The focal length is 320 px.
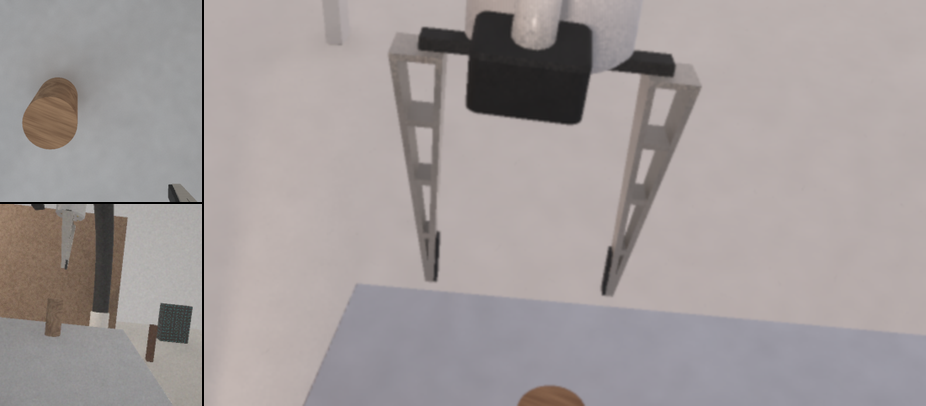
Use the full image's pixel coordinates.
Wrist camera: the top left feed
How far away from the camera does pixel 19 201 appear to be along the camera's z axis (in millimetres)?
328

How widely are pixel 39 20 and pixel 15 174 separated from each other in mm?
153

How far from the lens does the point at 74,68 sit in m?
0.30

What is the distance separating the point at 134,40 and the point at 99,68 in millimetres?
43

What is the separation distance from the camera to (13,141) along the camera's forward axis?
31.3cm

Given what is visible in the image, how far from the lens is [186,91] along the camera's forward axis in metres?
0.31

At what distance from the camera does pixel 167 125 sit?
1.052ft

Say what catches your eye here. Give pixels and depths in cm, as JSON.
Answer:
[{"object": "cylinder", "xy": [52, 114], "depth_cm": 21.8}]

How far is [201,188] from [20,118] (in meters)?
0.20

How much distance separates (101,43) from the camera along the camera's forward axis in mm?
298

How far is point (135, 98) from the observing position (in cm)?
31.2

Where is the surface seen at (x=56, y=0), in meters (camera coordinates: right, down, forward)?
(-0.040, -0.090, 0.287)

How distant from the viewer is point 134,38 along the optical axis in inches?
11.79

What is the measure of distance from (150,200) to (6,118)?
17.1cm

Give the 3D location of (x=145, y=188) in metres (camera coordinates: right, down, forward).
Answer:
(0.047, 0.091, 0.334)
